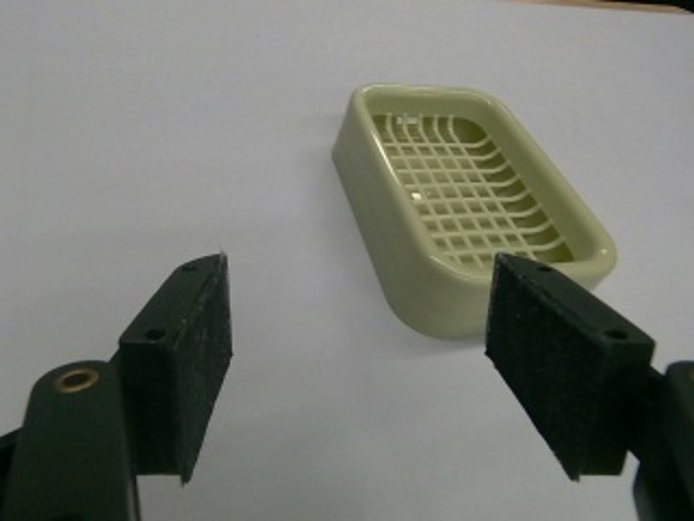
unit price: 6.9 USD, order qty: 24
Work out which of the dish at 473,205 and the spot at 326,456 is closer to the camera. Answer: the spot at 326,456
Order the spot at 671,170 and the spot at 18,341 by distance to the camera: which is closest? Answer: the spot at 18,341
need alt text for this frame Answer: A pale green plastic dish with a grid insert sits on a white surface between two dark gripper fingers.
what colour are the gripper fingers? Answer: The gripper fingers are black.
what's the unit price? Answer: The unit price is 6.9 USD.
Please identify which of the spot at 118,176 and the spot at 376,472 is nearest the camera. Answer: the spot at 376,472
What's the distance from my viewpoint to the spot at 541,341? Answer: 8.5 cm
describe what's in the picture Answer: Two dark gripper fingers reach in from the bottom over a plain white surface, with a rounded rectangular green plastic dish with a slatted grid on the right.
